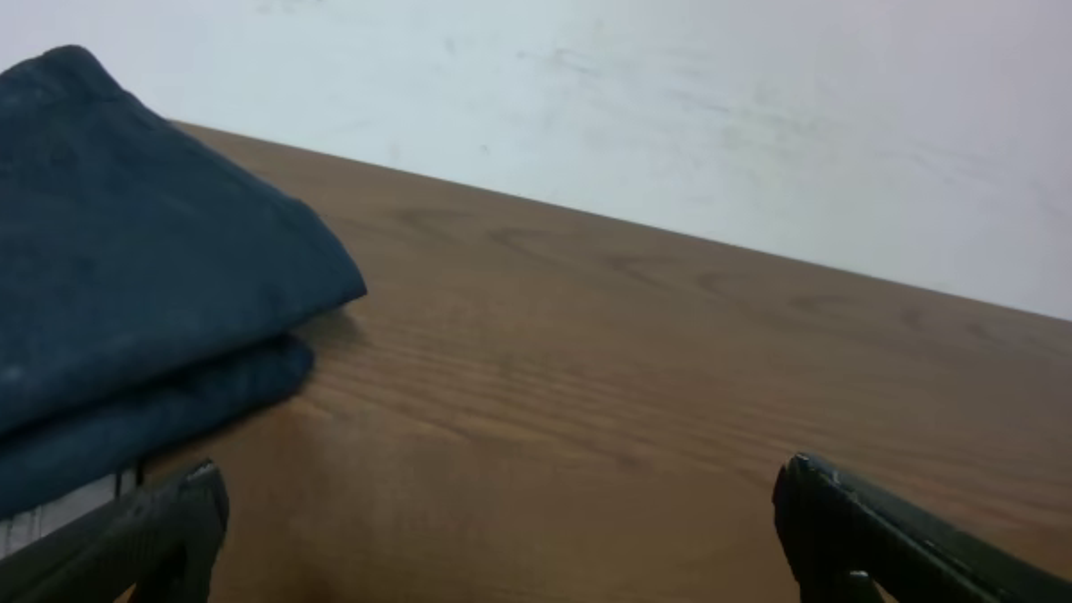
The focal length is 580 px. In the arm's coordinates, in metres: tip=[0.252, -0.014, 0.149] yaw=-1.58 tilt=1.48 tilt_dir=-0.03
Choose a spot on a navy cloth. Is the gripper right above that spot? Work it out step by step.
Navy cloth: pixel (4, 478)
Where the gripper would land: below the image
Offset right in the image ≈ -0.145 m
Offset up in the image ≈ 0.071 m
Image right, in the arm's axes = (cos(yaw), sin(yaw)) = (cos(-1.58), sin(-1.58)) = (-0.009, -1.000)
Image up, in the arm's axes = (-sin(yaw), cos(yaw)) = (1.000, -0.009)
Move = offset right × image right + offset up × image up = -0.145 × (-0.009, -1.000) + 0.071 × (1.000, -0.009) = (0.072, 0.144) m
New position = tip + move = (0.252, -0.014) + (0.072, 0.144) = (0.324, 0.130) m
Length of the move = √(0.072² + 0.144²) = 0.161 m
Lined up (within 0.02 m)? 0.161 ≥ 0.02, so no
